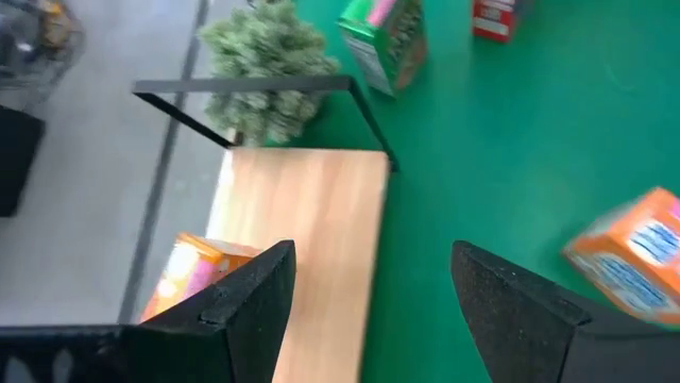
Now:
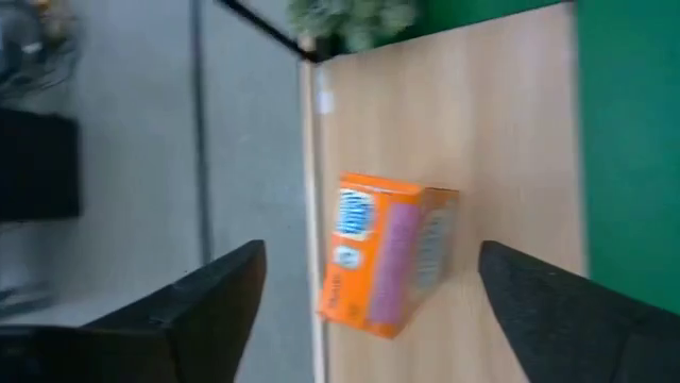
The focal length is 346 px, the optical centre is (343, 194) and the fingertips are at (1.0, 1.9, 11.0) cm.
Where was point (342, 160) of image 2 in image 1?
[228, 222]
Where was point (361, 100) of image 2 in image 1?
[250, 182]
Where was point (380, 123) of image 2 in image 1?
[258, 202]
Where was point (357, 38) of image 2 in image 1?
[253, 140]
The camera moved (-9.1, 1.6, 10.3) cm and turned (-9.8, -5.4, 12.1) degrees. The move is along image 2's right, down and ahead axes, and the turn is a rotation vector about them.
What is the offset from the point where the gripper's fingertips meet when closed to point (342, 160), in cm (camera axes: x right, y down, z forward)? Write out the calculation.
In image 1: (228, 222)
Lens distortion: small
Without the rotation = (228, 222) rotated by (9.8, 5.4, -12.1) degrees = (265, 183)
Shift in x = 265 - 342 = -77 px
Pixels from centre = 265 - 343 = -78 px
Depth = (focal length * move right - pixels from centre * move ahead) / shift = (346 * (-9.1) - (-78) * 10.3) / (-77) = (-3148.6 - (-803.4)) / (-77) = -2345.2 / (-77) = 30.5 cm
Right of the camera = (x - centre x) * depth / focal length = (342 - 343) * 30.5 / 346 = -0.1 cm
Down from the camera = (y - centre y) * depth / focal length = (160 - 194) * 30.5 / 346 = -3.0 cm
Offset = (right, down, depth) - fingertips = (-0.1, -3.0, 30.5) - (1.0, 1.9, 11.0) = (-1.1, -4.9, 19.5) cm
Between the fingers? no
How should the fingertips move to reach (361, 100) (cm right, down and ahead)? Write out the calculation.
In image 1: (250, 182)
Lens distortion: small
Without the rotation = (250, 182) rotated by (9.8, 5.4, -12.1) degrees = (276, 140)
Shift in x = 276 - 361 = -85 px
Pixels from centre = 276 - 343 = -67 px
Depth = (focal length * move right - pixels from centre * move ahead) / shift = (346 * (-9.1) - (-67) * 10.3) / (-85) = (-3148.6 - (-690.1)) / (-85) = -2458.5 / (-85) = 28.9 cm
Right of the camera = (x - centre x) * depth / focal length = (361 - 343) * 28.9 / 346 = 1.5 cm
Down from the camera = (y - centre y) * depth / focal length = (100 - 194) * 28.9 / 346 = -7.9 cm
Offset = (right, down, depth) - fingertips = (1.5, -7.9, 28.9) - (1.0, 1.9, 11.0) = (0.5, -9.8, 17.9) cm
Between the fingers? no
